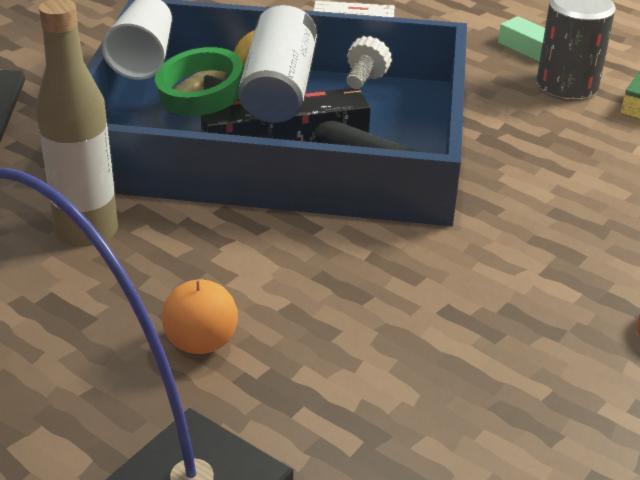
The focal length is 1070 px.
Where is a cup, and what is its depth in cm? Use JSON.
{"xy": [136, 43], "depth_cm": 120.4}
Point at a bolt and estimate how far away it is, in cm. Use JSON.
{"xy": [367, 61], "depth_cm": 119.1}
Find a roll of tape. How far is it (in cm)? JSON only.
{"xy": [199, 64], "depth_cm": 119.4}
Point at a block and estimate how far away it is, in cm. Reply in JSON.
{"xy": [522, 37], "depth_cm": 134.1}
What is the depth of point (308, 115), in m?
1.144
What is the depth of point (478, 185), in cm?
111.5
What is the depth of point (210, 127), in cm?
112.1
